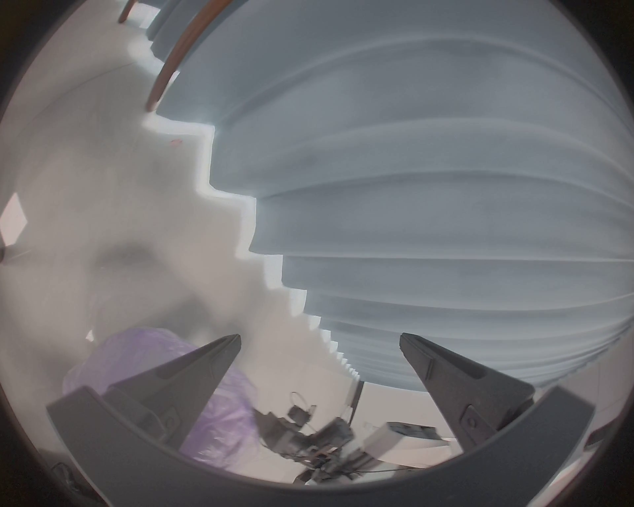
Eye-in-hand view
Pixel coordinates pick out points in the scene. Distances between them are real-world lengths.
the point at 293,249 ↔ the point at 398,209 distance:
0.23 metres.
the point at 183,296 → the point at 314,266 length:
0.34 metres.
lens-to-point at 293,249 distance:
0.37 metres.
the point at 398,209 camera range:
0.28 metres.
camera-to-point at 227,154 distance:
0.26 metres.
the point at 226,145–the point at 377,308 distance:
0.61 metres.
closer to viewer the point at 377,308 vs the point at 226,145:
The point at 226,145.
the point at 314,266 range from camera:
0.49 metres.
